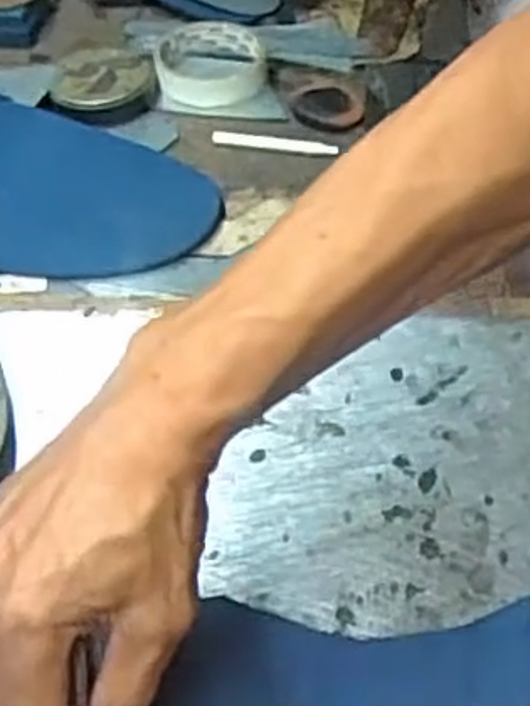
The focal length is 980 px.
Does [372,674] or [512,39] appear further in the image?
[372,674]

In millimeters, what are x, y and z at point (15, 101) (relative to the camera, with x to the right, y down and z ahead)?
(-177, -179, 695)

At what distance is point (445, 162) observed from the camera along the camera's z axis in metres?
0.344

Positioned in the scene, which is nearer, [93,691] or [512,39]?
[512,39]

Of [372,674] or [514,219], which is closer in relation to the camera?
[514,219]

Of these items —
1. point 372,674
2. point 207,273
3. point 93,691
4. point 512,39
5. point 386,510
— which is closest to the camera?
point 512,39

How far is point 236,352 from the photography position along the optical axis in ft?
1.144

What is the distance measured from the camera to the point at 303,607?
443 millimetres

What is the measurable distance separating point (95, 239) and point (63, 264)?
2.5 cm

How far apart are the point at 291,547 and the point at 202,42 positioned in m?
0.443

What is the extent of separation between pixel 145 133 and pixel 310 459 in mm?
311

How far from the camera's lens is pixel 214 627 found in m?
0.431

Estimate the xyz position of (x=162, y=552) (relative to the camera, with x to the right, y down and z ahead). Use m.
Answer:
(-0.034, 0.066, 0.350)

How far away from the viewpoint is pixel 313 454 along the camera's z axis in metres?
0.492

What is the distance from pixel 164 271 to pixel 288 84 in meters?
0.210

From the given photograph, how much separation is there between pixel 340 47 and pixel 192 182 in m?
0.223

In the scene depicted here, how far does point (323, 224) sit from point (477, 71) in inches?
3.11

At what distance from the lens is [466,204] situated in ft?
1.129

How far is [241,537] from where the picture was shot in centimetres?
46.8

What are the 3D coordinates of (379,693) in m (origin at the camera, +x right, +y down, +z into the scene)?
(0.047, 0.134, 0.414)

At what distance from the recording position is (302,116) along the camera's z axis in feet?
2.269

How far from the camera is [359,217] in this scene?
349 mm

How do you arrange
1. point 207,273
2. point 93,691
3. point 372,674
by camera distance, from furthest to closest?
point 207,273, point 372,674, point 93,691
